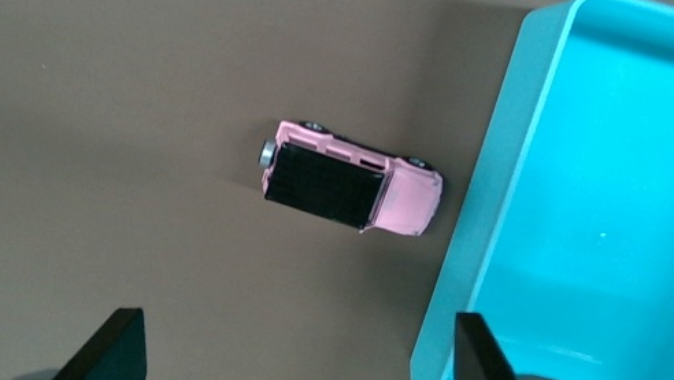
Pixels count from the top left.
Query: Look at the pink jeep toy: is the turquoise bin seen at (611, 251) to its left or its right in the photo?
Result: right
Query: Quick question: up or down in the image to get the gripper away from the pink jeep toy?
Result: down
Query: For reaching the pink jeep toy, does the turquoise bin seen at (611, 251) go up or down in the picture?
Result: up
